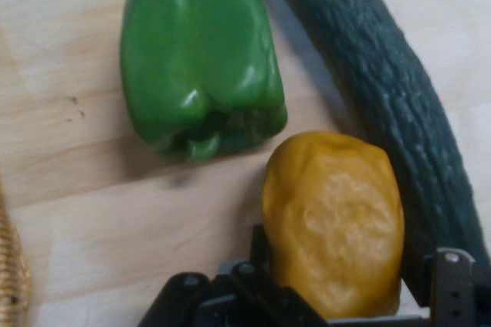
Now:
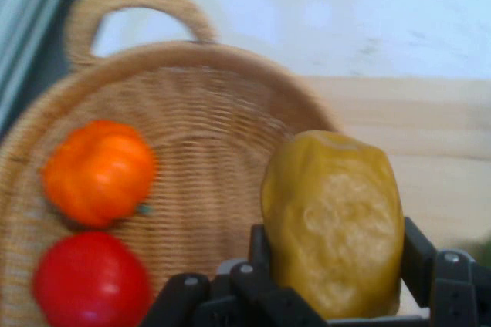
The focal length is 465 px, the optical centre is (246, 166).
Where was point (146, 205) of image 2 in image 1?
out of view
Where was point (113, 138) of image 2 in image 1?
out of view
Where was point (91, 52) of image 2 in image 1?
out of view
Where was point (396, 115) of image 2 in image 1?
out of view
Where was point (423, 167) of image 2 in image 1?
out of view
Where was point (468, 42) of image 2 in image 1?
out of view
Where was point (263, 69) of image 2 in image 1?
out of view
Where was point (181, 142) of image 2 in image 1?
out of view
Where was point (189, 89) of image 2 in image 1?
out of view
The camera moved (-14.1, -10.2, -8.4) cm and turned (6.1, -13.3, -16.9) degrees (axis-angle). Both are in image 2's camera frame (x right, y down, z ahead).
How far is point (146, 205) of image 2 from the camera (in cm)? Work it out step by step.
Match in image 1: out of view, so can't triangulate
Estimated depth ~ 35.8 cm
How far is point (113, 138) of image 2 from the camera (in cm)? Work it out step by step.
Match in image 1: out of view, so can't triangulate
Estimated depth ~ 32.4 cm
